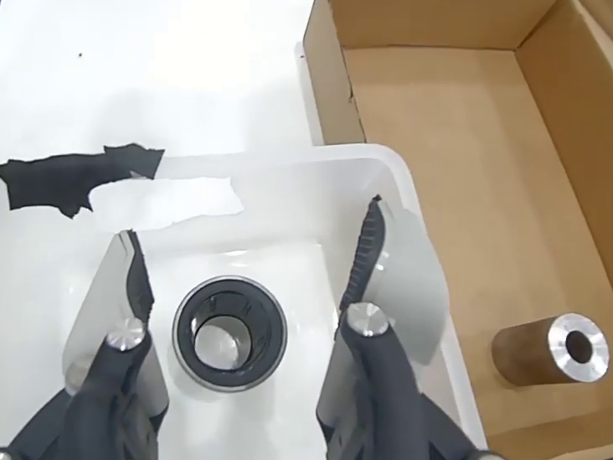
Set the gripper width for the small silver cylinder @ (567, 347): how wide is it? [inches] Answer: Around 1.4 in across.
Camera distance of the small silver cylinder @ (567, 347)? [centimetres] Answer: Roughly 22.0 cm from the viewpoint.
